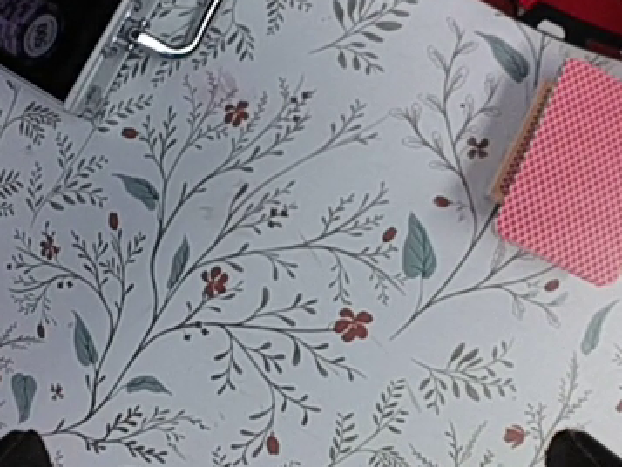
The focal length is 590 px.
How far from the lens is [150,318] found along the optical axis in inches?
12.56

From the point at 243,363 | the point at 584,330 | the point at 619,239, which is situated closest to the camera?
the point at 619,239

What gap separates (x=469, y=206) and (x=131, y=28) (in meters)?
0.202

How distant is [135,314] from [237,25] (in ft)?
0.559

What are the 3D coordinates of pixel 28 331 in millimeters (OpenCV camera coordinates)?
(-171, 63, 332)

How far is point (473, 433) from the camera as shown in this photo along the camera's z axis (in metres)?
0.291

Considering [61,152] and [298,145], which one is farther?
[61,152]

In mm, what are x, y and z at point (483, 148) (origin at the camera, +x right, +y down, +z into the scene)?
(87, -42, 290)

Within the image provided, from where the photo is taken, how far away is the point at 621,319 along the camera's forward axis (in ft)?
0.913

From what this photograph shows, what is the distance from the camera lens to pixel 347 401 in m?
0.301

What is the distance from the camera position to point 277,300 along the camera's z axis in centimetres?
30.7

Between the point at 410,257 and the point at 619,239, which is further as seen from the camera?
the point at 410,257

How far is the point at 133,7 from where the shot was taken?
293 mm

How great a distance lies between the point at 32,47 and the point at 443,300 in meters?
0.263

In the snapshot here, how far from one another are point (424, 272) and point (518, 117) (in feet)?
0.303

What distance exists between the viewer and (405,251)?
0.973 feet

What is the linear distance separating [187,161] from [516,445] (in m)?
0.232

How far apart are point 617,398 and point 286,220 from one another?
0.656ft

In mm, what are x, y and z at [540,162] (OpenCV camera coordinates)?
(103, -30, 251)

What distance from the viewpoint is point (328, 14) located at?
302mm

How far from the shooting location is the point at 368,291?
0.300m

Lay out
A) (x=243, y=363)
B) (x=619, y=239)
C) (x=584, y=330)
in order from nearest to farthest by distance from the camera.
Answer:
(x=619, y=239) < (x=584, y=330) < (x=243, y=363)

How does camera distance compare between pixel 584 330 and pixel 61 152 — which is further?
pixel 61 152
